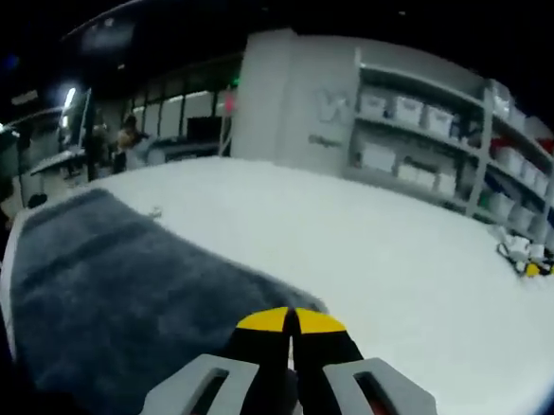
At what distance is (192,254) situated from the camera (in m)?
0.247

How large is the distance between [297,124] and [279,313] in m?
2.735

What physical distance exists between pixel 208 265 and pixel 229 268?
2.7 cm

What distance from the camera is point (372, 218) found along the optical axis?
1.528 ft

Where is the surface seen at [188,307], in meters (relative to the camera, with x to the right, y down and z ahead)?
(-0.087, 0.095, 0.164)

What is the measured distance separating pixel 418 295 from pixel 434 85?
2.165 metres

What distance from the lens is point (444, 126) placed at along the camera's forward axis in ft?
4.251

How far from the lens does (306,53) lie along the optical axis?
7.141 feet

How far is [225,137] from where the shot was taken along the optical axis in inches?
104.96

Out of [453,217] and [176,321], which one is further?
[453,217]

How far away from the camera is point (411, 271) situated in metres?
0.259

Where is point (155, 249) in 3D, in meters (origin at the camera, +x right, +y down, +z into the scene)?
(-0.171, 0.057, 0.242)

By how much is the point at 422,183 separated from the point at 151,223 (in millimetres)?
2314

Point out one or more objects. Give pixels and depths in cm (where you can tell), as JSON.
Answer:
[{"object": "white table", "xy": [396, 265], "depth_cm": 27.4}, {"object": "towel", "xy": [112, 284]}]

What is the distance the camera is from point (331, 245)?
1.044 feet

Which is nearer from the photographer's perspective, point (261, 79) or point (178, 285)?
point (178, 285)

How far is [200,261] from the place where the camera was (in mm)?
237

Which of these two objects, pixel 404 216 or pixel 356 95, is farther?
pixel 356 95
